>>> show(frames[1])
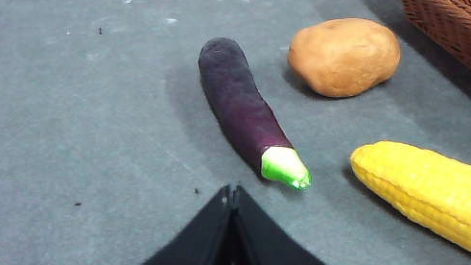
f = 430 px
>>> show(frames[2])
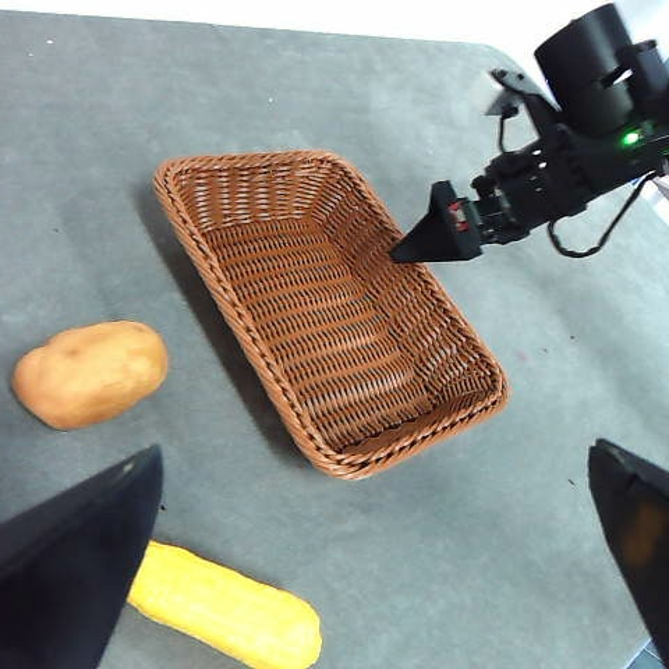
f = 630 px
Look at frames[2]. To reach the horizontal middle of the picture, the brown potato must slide right.
